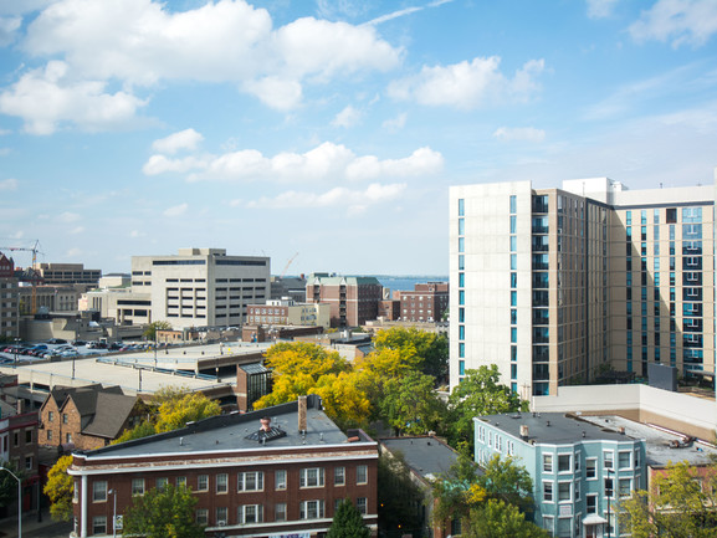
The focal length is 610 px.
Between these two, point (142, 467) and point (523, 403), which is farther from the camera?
point (523, 403)

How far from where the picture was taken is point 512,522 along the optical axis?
140ft

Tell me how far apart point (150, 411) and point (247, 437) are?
24.6 metres

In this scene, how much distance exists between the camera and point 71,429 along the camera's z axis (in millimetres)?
67519

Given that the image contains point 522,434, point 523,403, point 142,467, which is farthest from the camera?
point 523,403

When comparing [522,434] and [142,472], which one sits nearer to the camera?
[142,472]

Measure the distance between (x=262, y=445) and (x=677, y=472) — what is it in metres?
30.7

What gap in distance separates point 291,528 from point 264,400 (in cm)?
2881

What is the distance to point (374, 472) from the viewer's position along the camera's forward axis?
159 feet

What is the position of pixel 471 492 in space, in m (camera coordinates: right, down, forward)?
(8.50, 16.83, 46.03)

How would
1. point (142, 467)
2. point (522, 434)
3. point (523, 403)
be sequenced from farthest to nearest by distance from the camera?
point (523, 403) → point (522, 434) → point (142, 467)

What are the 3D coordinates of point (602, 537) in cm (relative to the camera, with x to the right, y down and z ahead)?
(2055, 2267, 5174)

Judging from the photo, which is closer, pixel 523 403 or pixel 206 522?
pixel 206 522

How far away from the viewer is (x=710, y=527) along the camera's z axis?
44.7 metres

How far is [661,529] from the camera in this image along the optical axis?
4547cm

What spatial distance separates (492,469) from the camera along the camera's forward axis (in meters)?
48.0

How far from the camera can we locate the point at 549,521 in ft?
166

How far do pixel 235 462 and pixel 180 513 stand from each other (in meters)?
5.59

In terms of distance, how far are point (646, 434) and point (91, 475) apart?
52846 millimetres

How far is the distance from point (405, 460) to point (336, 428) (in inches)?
319

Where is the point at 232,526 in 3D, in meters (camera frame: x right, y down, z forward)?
(-9.45, 19.38, 45.96)

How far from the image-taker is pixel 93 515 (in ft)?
144

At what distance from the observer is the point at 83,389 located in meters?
71.9
